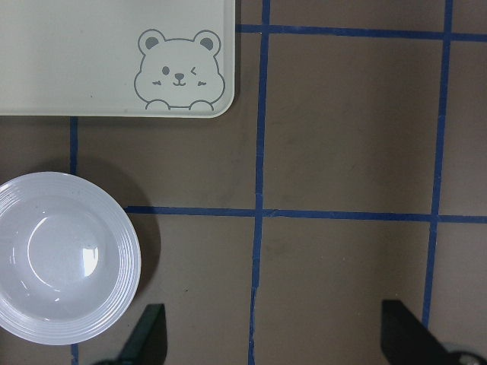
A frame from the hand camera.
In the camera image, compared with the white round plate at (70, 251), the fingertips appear lower.
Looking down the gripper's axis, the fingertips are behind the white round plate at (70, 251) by 30.2 centimetres.
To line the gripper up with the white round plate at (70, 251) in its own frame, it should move 24.4 centimetres to the left and 6.1 centimetres down.
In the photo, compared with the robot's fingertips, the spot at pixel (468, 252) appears higher.
